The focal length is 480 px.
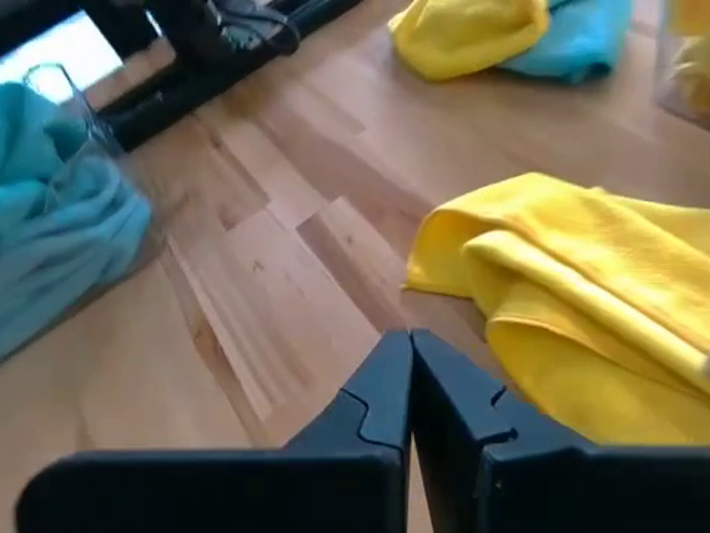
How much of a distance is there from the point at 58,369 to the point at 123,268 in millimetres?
86

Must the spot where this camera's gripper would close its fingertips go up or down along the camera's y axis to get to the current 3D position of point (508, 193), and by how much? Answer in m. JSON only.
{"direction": "up", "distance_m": 0.063}

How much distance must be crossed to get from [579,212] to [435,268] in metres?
0.089

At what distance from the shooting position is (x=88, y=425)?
1.059 ft

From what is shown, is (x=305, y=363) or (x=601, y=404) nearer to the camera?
(x=601, y=404)

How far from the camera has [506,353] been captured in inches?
9.66

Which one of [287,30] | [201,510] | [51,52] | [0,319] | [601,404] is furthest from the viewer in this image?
[51,52]

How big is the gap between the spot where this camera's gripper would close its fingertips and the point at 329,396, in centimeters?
18.6

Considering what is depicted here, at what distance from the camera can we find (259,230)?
0.376 meters

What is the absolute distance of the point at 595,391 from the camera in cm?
21.8

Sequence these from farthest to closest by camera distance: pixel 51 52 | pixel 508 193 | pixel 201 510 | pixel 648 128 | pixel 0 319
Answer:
pixel 51 52
pixel 0 319
pixel 648 128
pixel 508 193
pixel 201 510

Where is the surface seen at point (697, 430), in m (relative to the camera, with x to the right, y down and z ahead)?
(0.146, 0.070, 0.198)

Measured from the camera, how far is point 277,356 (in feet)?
1.012

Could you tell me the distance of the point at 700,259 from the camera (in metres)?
0.234

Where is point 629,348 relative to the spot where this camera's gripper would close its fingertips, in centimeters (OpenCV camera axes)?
(11.4, 2.0, 11.1)

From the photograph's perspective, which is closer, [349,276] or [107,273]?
[349,276]

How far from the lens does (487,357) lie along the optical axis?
268mm

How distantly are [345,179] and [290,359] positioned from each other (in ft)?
0.493

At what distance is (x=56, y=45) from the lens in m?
0.720

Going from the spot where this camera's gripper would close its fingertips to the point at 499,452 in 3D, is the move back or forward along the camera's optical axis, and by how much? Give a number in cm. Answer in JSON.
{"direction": "back", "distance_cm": 5.1}

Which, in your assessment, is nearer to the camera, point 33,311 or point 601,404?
point 601,404

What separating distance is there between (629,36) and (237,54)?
36.0 centimetres

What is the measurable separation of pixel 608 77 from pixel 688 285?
0.199 m

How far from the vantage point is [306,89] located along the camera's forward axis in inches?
18.18

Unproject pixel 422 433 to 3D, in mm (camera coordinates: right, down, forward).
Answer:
(13, 31, 90)

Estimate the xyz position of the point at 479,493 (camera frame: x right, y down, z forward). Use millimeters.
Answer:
(16, 29, 60)

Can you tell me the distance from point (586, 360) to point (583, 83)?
238 mm
